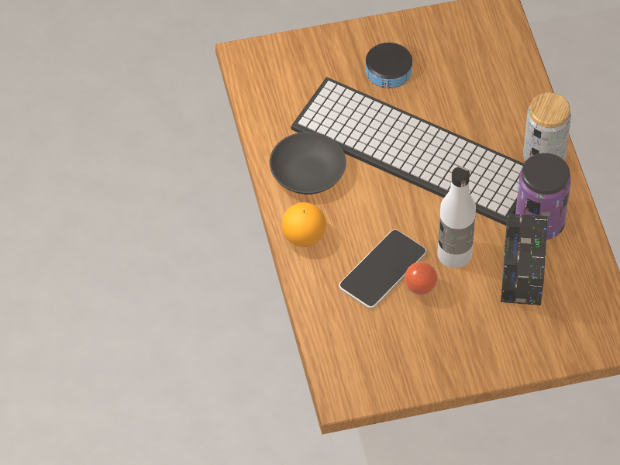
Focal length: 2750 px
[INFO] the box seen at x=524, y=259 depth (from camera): 4.66 m
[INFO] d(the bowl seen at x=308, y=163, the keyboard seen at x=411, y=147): 0.18 m
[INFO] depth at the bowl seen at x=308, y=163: 4.87 m
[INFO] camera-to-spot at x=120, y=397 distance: 5.38 m
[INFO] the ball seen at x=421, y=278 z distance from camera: 4.67 m
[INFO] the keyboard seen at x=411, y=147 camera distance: 4.88 m
